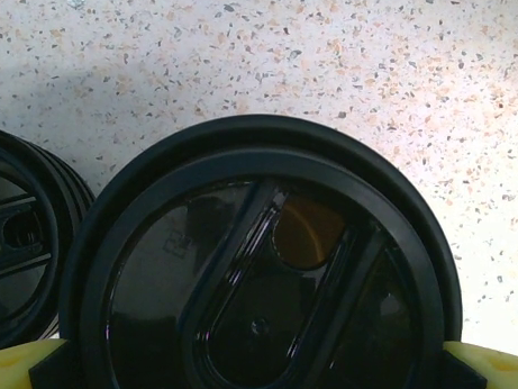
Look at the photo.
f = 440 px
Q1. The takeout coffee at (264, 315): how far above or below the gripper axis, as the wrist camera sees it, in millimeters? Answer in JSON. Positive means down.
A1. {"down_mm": -9}

